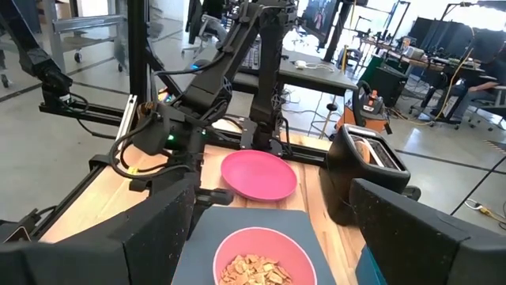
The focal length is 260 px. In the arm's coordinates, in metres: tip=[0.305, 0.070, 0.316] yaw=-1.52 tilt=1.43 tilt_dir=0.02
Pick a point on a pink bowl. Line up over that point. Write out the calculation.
Pink bowl: pixel (262, 241)
Spot straight below the gripper: below the image
Error right in the image ≈ 0.066 m
Error up in the image ≈ 0.209 m
Image right, in the arm's axes = (cos(yaw), sin(yaw)) = (cos(-1.52), sin(-1.52)) = (0.051, -0.999)
Image up, in the arm's axes = (-sin(yaw), cos(yaw)) = (0.999, 0.051)
Move = error right × image right + error up × image up = 0.066 × (0.051, -0.999) + 0.209 × (0.999, 0.051) = (0.212, -0.055) m
Goal = tip + move = (0.305, 0.070) + (0.212, -0.055) = (0.517, 0.015) m
Length of the move = √(0.212² + (-0.055)²) = 0.219 m
Lined up already (within 0.02 m)? 0.219 ≥ 0.02, so no
